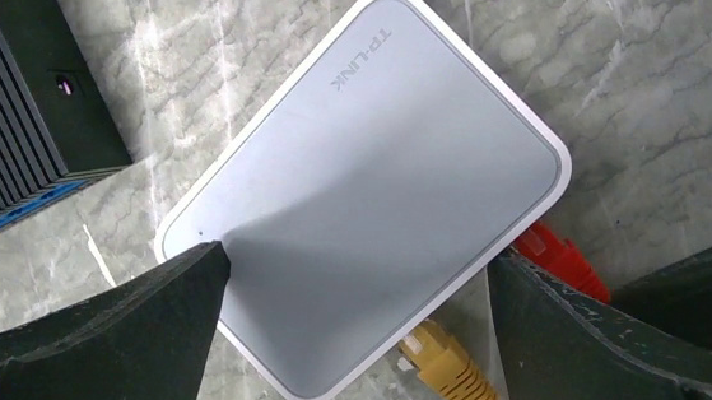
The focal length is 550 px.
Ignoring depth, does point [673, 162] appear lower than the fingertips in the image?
no
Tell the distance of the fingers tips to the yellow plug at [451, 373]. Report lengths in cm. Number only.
4.1
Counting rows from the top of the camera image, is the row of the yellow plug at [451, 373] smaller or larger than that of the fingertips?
larger
